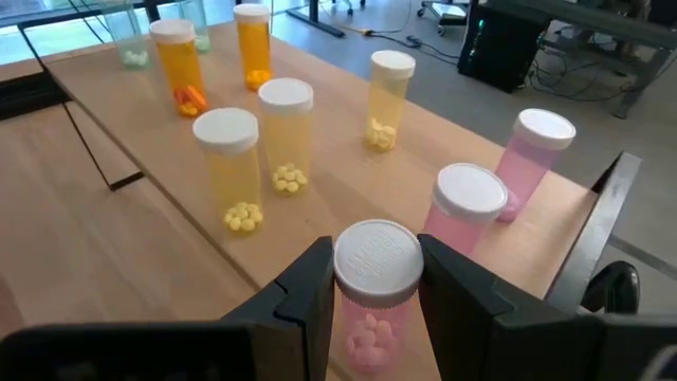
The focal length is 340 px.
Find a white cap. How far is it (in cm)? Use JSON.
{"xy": [377, 249], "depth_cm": 9.9}
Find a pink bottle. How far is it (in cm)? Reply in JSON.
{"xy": [544, 132], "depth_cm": 15.9}
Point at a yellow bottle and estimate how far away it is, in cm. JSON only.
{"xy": [226, 126], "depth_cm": 14.5}
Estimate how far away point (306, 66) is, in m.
0.330
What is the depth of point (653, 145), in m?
2.114
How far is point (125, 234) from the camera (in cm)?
35.1
